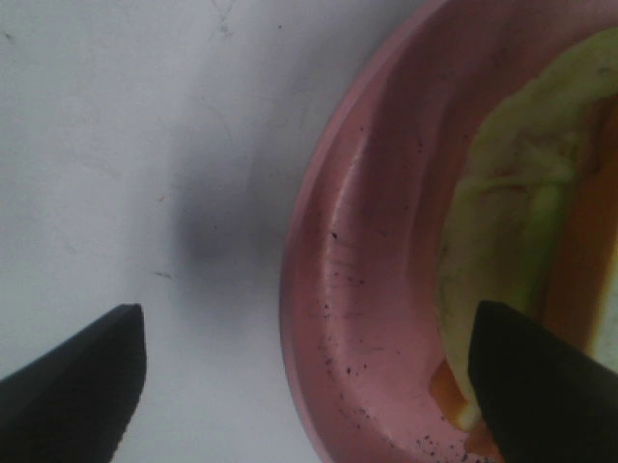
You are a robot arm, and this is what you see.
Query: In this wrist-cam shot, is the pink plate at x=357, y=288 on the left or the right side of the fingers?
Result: Right.
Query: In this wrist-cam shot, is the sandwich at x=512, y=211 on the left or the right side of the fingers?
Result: Right.
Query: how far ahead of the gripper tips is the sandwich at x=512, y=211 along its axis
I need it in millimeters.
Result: 25mm.
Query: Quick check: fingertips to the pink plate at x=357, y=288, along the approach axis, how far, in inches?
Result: 1.7in.
